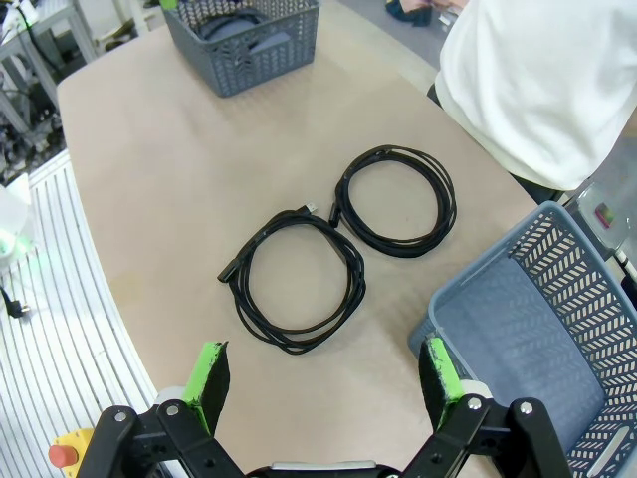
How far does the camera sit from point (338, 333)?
416 millimetres

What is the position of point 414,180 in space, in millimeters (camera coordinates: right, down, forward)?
(140, -96, 510)

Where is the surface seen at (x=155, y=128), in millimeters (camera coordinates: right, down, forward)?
(-279, -201, 552)

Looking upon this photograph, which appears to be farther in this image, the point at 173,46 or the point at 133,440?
the point at 173,46

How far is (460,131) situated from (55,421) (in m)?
0.877

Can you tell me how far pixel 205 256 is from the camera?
0.455 meters

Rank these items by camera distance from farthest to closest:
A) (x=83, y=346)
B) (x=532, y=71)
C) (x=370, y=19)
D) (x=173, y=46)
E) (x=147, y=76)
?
(x=370, y=19) → (x=173, y=46) → (x=147, y=76) → (x=83, y=346) → (x=532, y=71)

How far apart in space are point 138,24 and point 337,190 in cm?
171.3

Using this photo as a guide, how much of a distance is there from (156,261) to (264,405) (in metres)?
0.235

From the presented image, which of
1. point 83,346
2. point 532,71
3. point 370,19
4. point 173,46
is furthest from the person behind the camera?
point 370,19

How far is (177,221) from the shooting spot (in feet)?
1.565

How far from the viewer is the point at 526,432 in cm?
7.7

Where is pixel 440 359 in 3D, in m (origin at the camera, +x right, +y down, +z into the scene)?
(0.042, 0.039, 0.116)

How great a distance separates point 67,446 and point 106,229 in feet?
1.139

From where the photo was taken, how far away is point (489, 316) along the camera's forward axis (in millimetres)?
422

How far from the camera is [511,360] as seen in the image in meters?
0.397

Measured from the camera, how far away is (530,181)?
20.64 inches

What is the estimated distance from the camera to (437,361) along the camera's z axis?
115 mm

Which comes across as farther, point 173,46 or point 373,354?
point 173,46

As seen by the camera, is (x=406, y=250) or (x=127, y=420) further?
(x=406, y=250)

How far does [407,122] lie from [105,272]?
1.704 feet

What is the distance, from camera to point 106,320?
0.548 metres

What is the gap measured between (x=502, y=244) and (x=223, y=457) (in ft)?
1.106
